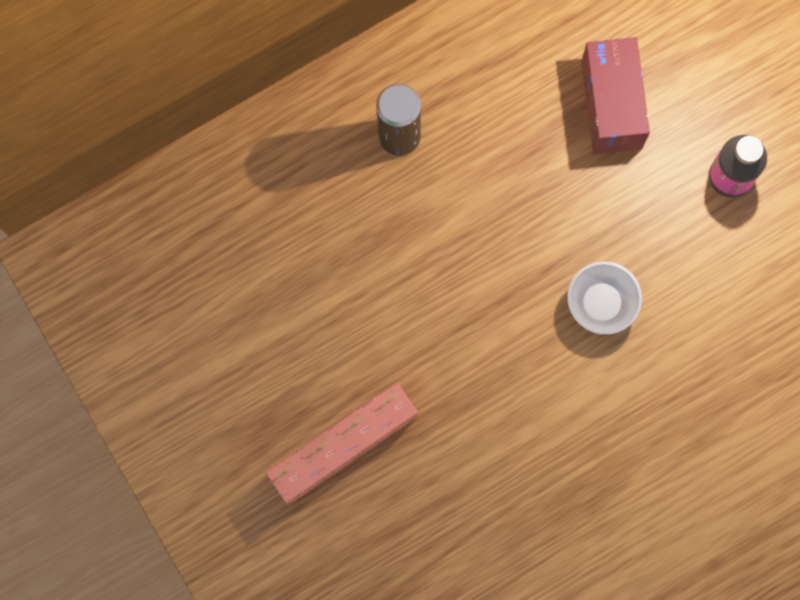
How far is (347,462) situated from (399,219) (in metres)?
0.31

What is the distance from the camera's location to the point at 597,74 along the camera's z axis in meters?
2.00

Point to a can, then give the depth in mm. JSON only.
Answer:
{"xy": [399, 119], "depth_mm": 1930}

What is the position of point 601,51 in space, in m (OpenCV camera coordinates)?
(0.246, -0.303, 2.009)

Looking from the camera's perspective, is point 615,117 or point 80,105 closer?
point 615,117

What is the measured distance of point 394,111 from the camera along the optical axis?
1.93 metres

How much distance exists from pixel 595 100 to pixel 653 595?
1.961 ft

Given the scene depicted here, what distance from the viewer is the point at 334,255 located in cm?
203.7

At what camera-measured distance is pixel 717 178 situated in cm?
201.0

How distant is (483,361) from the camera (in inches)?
79.13

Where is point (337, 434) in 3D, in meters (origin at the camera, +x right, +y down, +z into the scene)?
(-0.074, 0.160, 1.956)

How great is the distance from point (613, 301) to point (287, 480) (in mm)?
454

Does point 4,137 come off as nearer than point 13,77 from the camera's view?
No

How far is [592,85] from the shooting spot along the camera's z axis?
2.00 m

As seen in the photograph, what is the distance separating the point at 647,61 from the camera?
6.826 ft

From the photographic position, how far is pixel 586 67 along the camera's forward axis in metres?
2.04

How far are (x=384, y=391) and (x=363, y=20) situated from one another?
0.69 m
